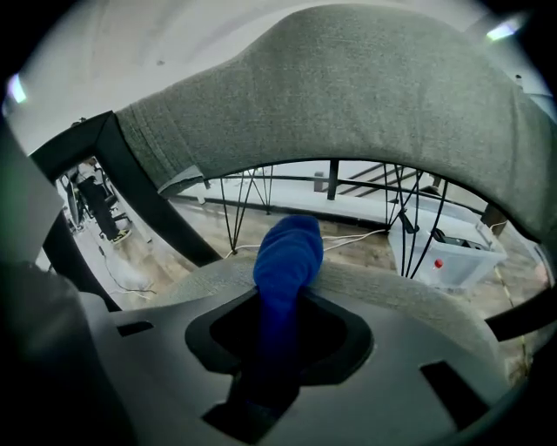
- Can you tell how far the blue cloth located at (289, 248) is from the camera?
- 110 millimeters
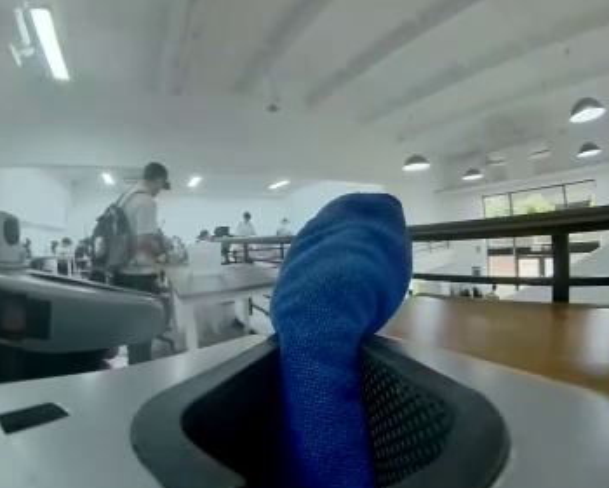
- Can you tell how far the spot at (368, 79) is from the camera?
- 3588 millimeters
